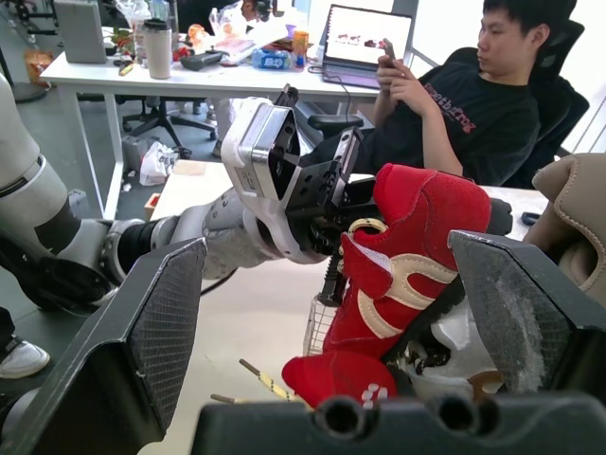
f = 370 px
I want to know how far the point at (374,389) is from the camera.
Answer:
7.4 inches
Need the farther of the point at (495,109) and the point at (35,252) from the camera.
Answer:
the point at (495,109)
Which one is deeper in the image, the point at (411,310) or the point at (43,236)?
Answer:
the point at (43,236)
Would you say the point at (127,330) lies more than 2 inches from where the camera is? (Y/N)
Answer:
Y
is the camera less than 20 inches away from the point at (83,70)
(Y/N)
Answer:
N
Please give distance of the point at (35,252) from the point at (495,109).
Answer:
38.3 inches
